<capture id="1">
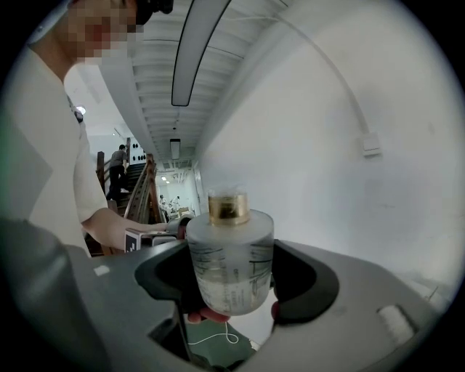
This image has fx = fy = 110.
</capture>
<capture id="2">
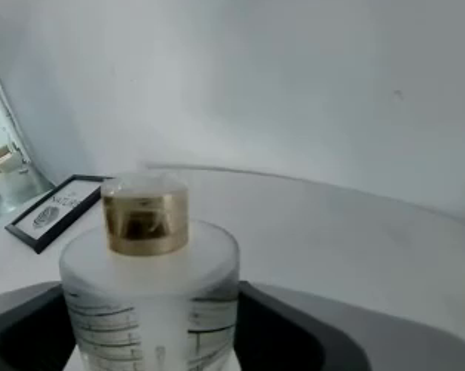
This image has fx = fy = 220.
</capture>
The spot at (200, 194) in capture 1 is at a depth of 330 cm.
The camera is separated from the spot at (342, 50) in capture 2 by 21 cm.
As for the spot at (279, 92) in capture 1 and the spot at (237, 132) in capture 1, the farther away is the spot at (237, 132) in capture 1.
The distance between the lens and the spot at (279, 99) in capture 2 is 28 cm.
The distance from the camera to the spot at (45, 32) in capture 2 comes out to 48 cm.
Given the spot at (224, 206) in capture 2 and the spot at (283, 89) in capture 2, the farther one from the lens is the spot at (224, 206) in capture 2.
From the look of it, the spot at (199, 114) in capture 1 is 174 cm from the camera.
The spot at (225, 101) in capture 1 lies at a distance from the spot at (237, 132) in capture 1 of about 56 cm.
